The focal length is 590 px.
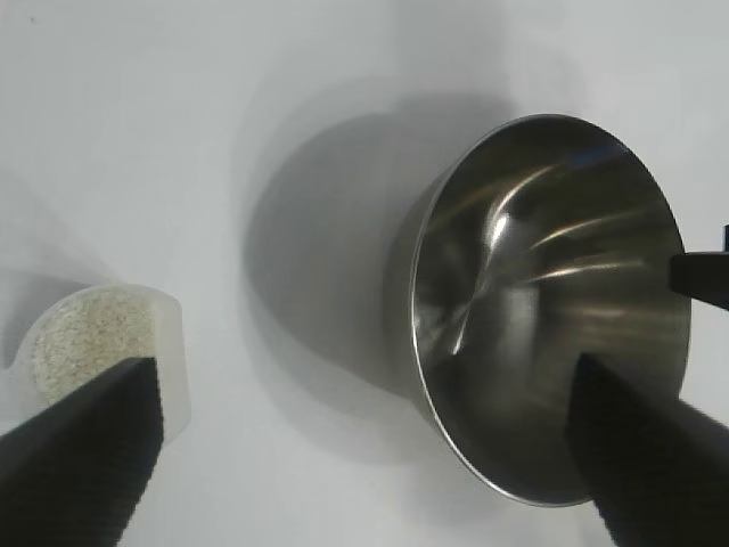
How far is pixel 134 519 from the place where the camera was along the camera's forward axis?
0.308m

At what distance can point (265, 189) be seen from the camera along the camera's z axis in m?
0.353

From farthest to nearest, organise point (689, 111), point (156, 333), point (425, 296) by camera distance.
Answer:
point (689, 111) > point (425, 296) > point (156, 333)

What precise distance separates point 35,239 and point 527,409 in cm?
28.9

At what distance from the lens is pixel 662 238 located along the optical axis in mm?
352

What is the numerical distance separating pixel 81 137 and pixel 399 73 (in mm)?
204

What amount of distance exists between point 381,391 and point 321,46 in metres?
0.224

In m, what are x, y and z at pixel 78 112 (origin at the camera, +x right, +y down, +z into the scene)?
(-0.152, -0.076, 0.307)

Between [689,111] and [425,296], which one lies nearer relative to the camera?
[425,296]

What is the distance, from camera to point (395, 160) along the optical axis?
39.7cm

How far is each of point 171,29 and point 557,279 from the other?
0.277 m

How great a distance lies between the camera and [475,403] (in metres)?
0.364

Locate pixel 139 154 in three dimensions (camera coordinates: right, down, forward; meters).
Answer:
(-0.126, -0.056, 0.320)

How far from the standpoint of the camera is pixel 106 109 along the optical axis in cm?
31.3

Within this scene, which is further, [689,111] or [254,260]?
[689,111]

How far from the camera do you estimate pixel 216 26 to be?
0.344 metres

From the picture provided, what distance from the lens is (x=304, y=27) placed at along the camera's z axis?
371 millimetres

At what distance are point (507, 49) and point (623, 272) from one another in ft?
0.641

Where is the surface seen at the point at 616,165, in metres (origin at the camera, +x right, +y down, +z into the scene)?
(0.143, -0.054, 0.346)

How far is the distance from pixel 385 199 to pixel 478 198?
6.4 centimetres

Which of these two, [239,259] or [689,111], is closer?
[239,259]

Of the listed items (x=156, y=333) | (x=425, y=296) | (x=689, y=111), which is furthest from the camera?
(x=689, y=111)

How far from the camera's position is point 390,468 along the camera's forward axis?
381mm
